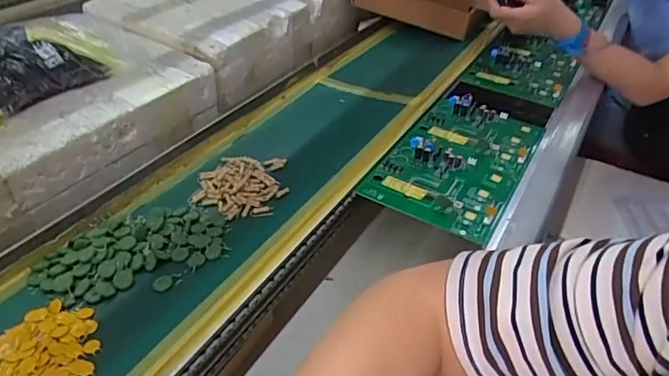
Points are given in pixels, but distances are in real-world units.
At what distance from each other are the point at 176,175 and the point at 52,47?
0.20 meters

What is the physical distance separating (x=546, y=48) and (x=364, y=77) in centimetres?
34.7

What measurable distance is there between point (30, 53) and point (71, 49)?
0.05 meters

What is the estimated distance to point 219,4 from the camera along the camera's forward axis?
836 millimetres

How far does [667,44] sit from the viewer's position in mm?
977

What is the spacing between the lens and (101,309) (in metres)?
0.43

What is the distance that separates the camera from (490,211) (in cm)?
55.6

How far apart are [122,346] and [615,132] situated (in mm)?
1149

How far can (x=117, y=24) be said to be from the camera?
0.72 m

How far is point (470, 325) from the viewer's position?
31.7 centimetres

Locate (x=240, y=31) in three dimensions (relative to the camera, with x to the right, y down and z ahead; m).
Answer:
(-0.141, -0.235, 0.745)

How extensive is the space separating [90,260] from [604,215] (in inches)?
34.24

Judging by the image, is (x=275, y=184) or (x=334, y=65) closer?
(x=275, y=184)

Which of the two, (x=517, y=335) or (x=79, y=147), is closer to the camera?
(x=517, y=335)

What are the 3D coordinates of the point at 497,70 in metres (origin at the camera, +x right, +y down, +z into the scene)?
(0.281, -0.203, 0.852)

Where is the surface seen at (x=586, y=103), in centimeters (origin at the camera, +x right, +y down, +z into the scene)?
(39.2, -13.2, 76.9)

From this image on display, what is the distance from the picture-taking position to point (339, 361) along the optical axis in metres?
0.32

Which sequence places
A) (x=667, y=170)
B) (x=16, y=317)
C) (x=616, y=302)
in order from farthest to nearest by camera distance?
(x=667, y=170), (x=16, y=317), (x=616, y=302)

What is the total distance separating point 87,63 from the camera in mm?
603

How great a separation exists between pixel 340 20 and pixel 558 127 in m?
0.49

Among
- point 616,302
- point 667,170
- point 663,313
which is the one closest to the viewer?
point 663,313

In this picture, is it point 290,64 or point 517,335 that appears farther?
point 290,64

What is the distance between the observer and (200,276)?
1.512 feet
